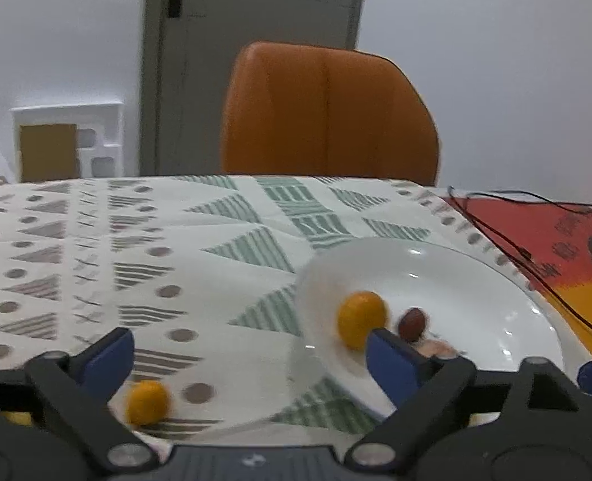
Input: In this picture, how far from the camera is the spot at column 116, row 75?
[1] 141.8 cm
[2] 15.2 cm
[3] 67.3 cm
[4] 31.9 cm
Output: 1
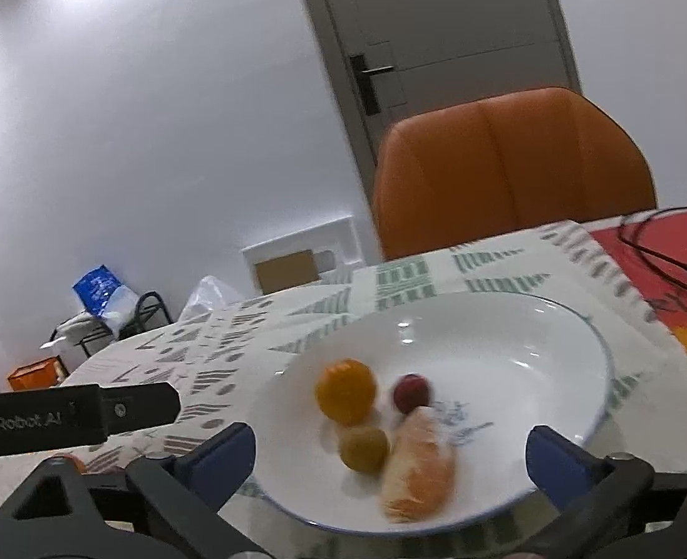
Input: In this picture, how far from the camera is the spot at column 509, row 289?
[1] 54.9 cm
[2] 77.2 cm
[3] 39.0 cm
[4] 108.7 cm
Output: 3
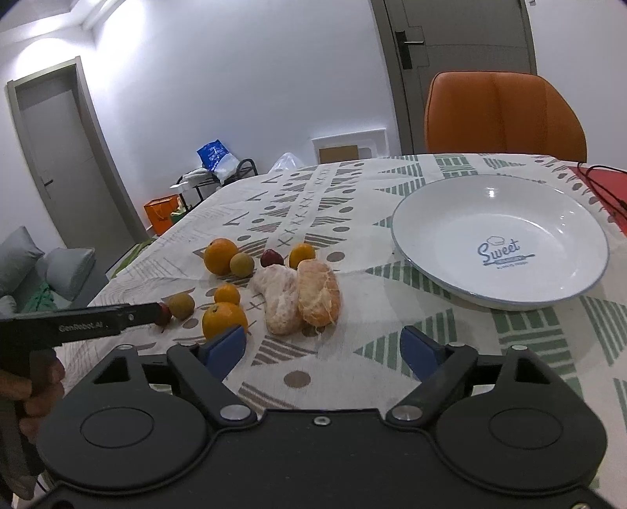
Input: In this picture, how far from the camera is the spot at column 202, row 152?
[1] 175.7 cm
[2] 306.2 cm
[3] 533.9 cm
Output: 1
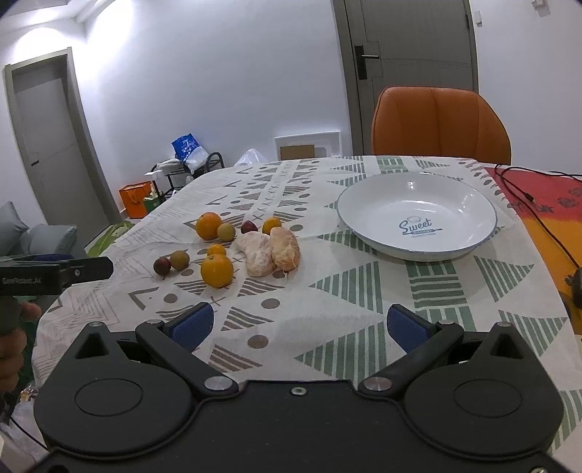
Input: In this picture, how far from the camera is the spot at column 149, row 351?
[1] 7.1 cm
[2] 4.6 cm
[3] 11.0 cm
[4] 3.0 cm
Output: 1
